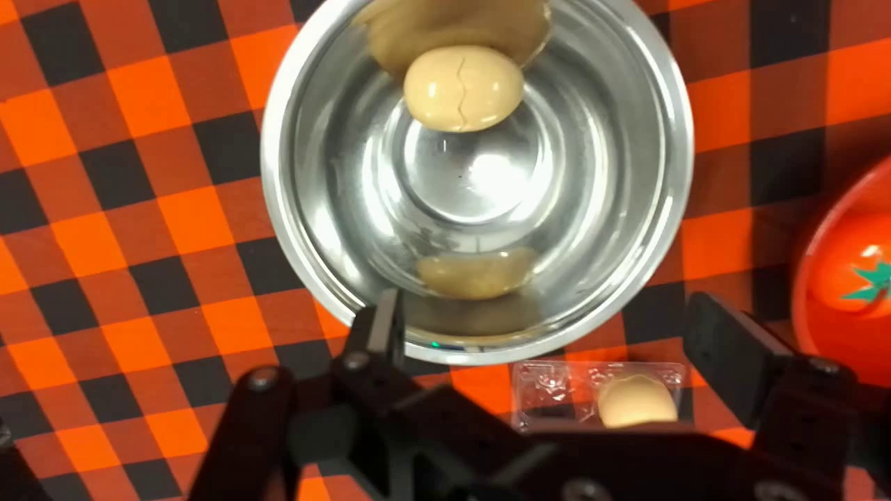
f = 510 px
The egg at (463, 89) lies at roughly 10 in from the camera.
